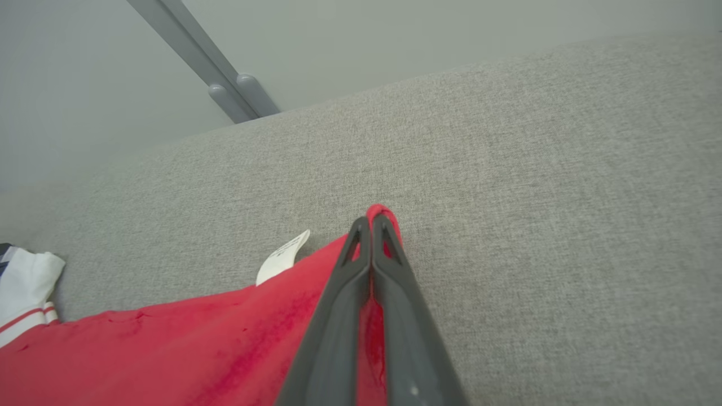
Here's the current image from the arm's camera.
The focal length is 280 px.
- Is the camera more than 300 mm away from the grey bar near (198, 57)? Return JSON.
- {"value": true}
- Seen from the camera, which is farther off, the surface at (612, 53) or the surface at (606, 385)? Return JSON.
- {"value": "surface at (612, 53)"}
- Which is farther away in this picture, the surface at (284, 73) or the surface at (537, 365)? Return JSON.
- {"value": "surface at (284, 73)"}
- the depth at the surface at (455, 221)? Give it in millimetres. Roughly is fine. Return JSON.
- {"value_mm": 153}
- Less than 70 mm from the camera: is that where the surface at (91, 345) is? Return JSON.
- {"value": false}
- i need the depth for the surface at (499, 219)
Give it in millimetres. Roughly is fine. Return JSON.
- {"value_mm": 147}
